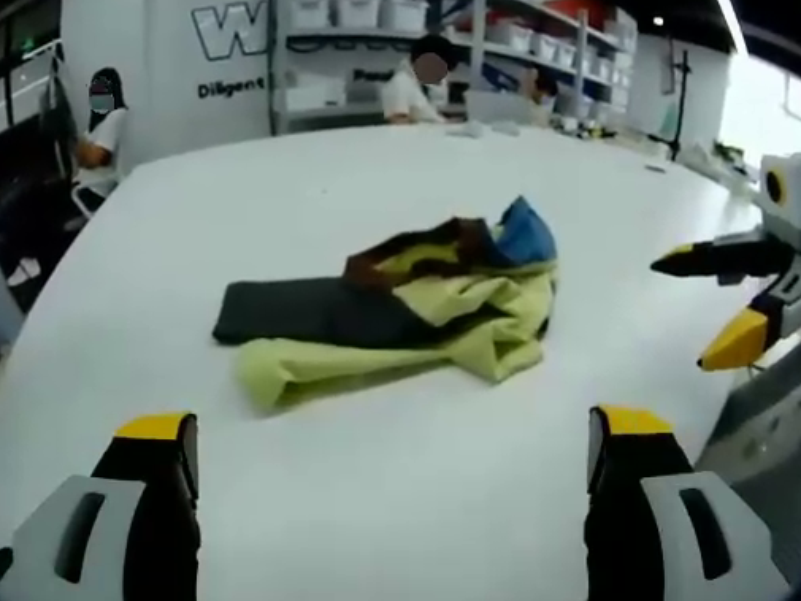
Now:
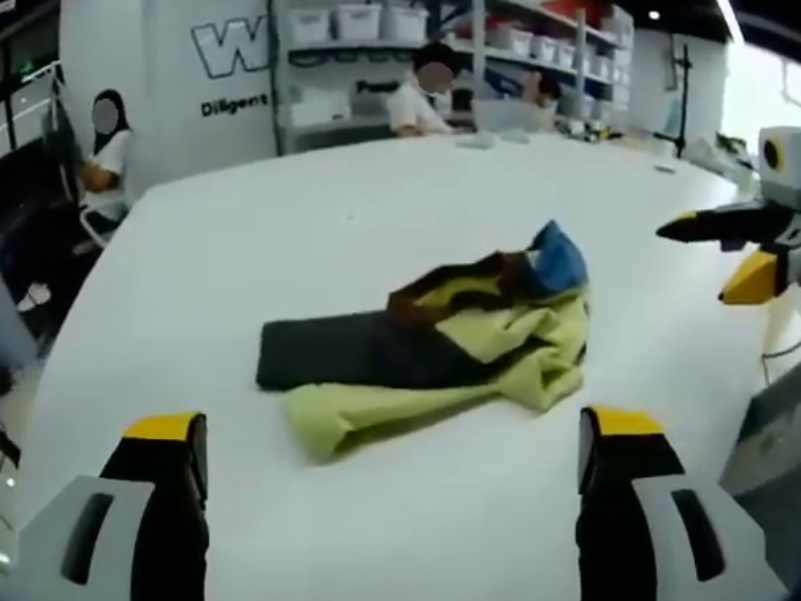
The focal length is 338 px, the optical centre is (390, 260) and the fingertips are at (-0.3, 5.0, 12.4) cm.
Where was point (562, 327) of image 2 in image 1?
[521, 298]
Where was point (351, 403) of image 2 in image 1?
[298, 357]
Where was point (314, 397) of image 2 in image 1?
[265, 350]
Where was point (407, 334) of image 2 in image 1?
[363, 298]
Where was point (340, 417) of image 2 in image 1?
[282, 368]
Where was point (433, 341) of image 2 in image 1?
[389, 306]
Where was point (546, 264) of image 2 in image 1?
[509, 235]
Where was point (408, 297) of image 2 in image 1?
[367, 261]
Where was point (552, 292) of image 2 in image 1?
[514, 263]
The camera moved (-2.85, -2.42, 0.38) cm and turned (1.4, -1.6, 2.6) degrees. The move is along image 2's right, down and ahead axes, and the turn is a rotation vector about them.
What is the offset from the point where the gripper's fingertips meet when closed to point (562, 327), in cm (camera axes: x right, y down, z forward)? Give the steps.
Match in image 1: (521, 298)
Lens distortion: too large to triangulate
Estimated depth ≈ 27.0 cm
Right of the camera ≈ 15.4 cm
Down from the camera ≈ 6.0 cm
From the fingertips = (right, down, depth) − fingertips = (15.4, 6.0, 27.0) − (-0.3, 5.0, 12.4) = (15.7, 1.0, 14.6) cm
Is that point where the fingertips would close? no
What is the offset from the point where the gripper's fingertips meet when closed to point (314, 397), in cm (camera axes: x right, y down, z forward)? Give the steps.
Match in image 1: (265, 350)
Lens distortion: too large to triangulate
Estimated depth ≈ 22.3 cm
Right of the camera ≈ -5.4 cm
Down from the camera ≈ 9.8 cm
From the fingertips = (right, down, depth) − fingertips = (-5.4, 9.8, 22.3) − (-0.3, 5.0, 12.4) = (-5.1, 4.8, 9.9) cm
Is that point where the fingertips would close? no
